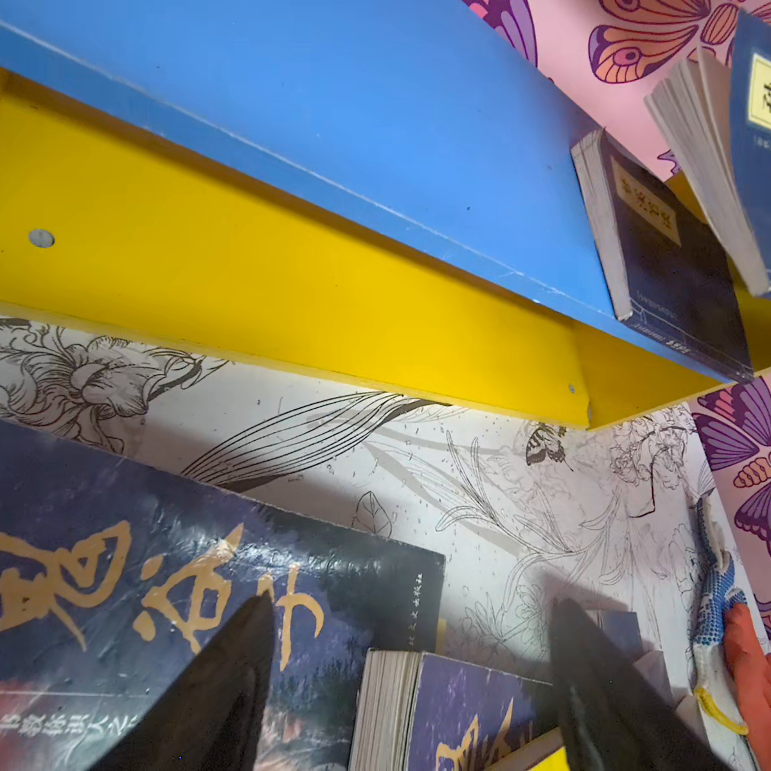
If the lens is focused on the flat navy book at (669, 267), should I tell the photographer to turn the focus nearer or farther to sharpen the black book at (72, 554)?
nearer
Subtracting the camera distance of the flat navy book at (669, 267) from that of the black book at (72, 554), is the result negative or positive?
negative
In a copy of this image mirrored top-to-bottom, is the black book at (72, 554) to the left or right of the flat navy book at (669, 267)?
left
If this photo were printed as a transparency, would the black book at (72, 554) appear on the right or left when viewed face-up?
left
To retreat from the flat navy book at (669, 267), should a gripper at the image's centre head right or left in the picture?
left
